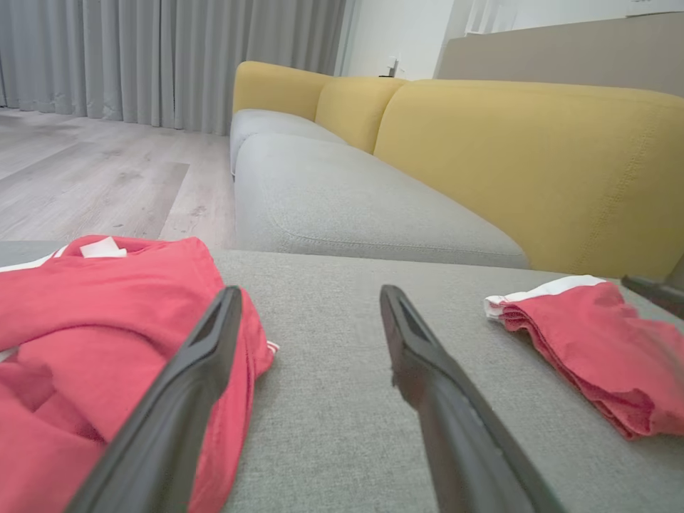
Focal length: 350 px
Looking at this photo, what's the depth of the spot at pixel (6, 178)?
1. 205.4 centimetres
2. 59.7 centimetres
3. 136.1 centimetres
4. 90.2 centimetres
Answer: 3
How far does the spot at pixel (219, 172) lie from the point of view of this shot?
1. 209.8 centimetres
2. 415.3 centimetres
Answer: 1
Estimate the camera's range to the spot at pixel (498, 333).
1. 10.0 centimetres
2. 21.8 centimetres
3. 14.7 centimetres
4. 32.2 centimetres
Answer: 4
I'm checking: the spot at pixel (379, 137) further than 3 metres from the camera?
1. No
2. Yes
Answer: 1
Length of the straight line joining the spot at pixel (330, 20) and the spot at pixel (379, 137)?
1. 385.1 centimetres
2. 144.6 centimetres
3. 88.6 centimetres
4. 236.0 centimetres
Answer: 4
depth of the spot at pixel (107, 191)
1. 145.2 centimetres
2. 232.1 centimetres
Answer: 1
